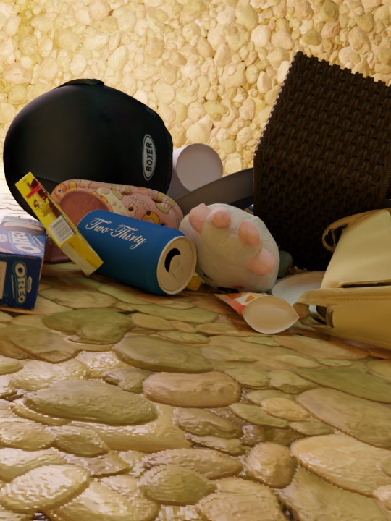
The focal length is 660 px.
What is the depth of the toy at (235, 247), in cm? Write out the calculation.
Endpoints: (179, 230), (268, 230)
True size ≈ 10.6 cm
Apparent size = 268 - 179 = 89 px
Depth = focal length * true size / apparent size = 660 * 10.6 / 89 = 78.6 cm
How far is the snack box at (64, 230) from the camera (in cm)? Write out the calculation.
Endpoints: (20, 179), (94, 270)
True size ≈ 13.9 cm
Apparent size = sqrt((94 - 20)^2 + (270 - 179)^2) = 117 px
Depth = focal length * true size / apparent size = 660 * 13.9 / 117 = 78.4 cm
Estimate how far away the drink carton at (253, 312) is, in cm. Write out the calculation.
Endpoints: (215, 296), (298, 317)
True size ≈ 9.5 cm
Apparent size = sqrt((298 - 215)^2 + (317 - 296)^2) = 86 px
Depth = focal length * true size / apparent size = 660 * 9.5 / 86 = 72.9 cm
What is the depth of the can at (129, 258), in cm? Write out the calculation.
Endpoints: (77, 229), (196, 260)
True size ≈ 14.9 cm
Apparent size = sqrt((196 - 77)^2 + (260 - 229)^2) = 123 px
Depth = focal length * true size / apparent size = 660 * 14.9 / 123 = 80.0 cm
